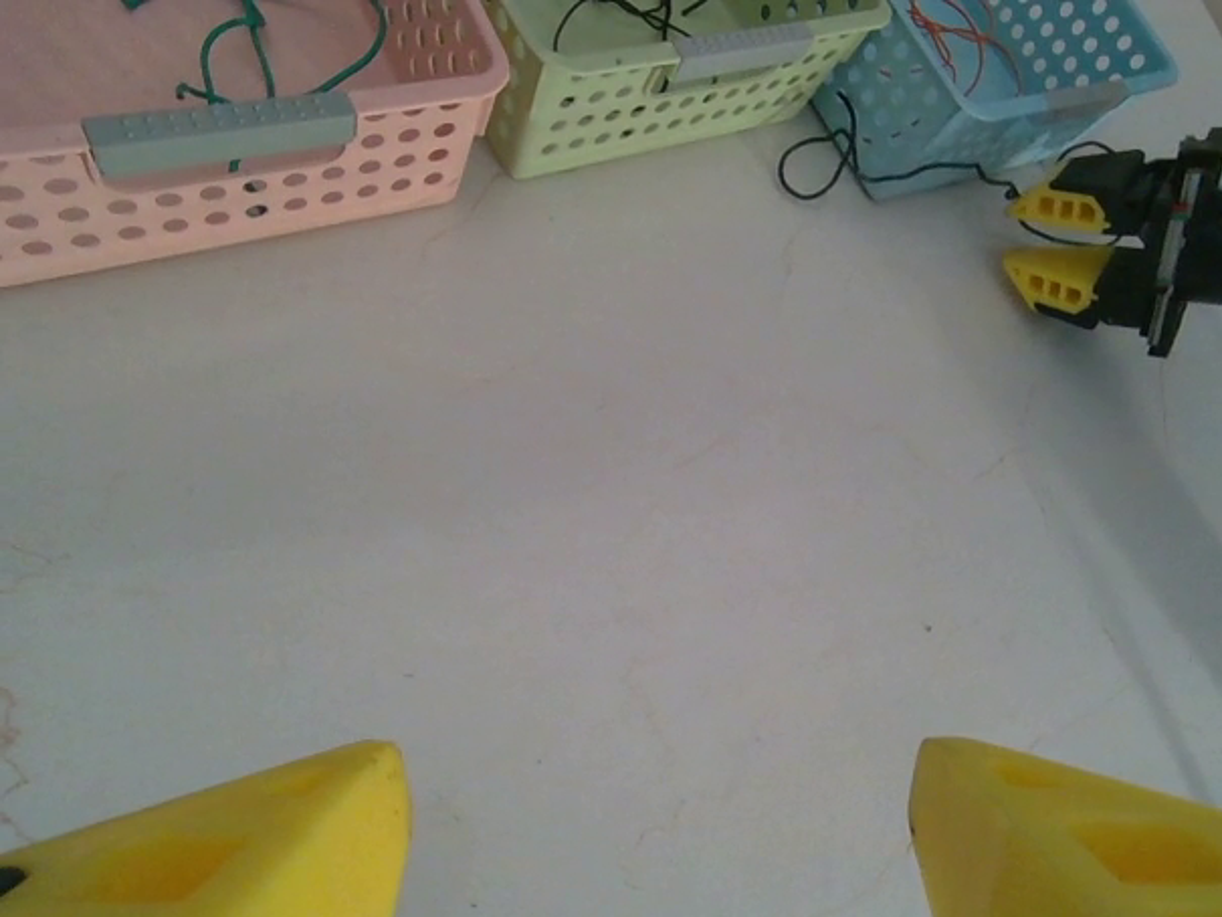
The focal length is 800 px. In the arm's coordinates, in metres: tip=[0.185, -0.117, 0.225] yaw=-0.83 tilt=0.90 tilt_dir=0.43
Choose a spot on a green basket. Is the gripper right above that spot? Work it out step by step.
Green basket: pixel (621, 91)
Going straight down, the gripper lands at: (444, 800)
Offset right in the image ≈ 0.044 m
Offset up in the image ≈ 0.289 m
Image right, in the arm's axes = (cos(yaw), sin(yaw)) = (cos(-0.83), sin(-0.83)) = (0.675, -0.738)
Image up, in the arm's axes = (-sin(yaw), cos(yaw)) = (0.738, 0.675)
Move = offset right * image right + offset up * image up = 0.044 * (0.675, -0.738) + 0.289 * (0.738, 0.675) = (0.243, 0.163) m
New position = tip + move = (0.185, -0.117) + (0.243, 0.163) = (0.428, 0.046) m
Distance to move = sqrt(0.243^2 + 0.163^2) = 0.293 m
Lined up (within 0.02 m)? 0.293 >= 0.02, so no
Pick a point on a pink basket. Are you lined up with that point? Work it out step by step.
Pink basket: pixel (87, 59)
Going straight down, the gripper lands at: (444, 800)
Offset right in the image ≈ -0.170 m
Offset up in the image ≈ 0.283 m
Image right, in the arm's axes = (cos(yaw), sin(yaw)) = (cos(-0.83), sin(-0.83)) = (0.675, -0.738)
Image up, in the arm's axes = (-sin(yaw), cos(yaw)) = (0.738, 0.675)
Move = offset right * image right + offset up * image up = -0.170 * (0.675, -0.738) + 0.283 * (0.738, 0.675) = (0.094, 0.316) m
New position = tip + move = (0.185, -0.117) + (0.094, 0.316) = (0.279, 0.199) m
Distance to move = sqrt(0.094^2 + 0.316^2) = 0.330 m
Lined up (within 0.02 m)? 0.330 >= 0.02, so no
